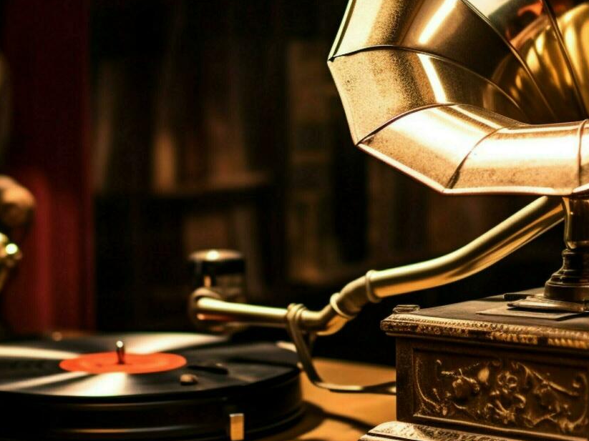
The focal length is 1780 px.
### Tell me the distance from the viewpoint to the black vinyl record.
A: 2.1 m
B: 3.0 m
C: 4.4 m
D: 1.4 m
D

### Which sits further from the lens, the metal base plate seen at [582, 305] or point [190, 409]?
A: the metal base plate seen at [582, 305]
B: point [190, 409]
B

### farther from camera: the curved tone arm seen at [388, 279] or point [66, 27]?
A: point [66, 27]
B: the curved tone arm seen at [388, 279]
A

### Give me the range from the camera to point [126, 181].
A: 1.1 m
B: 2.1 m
B

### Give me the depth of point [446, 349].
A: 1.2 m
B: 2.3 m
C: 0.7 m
A

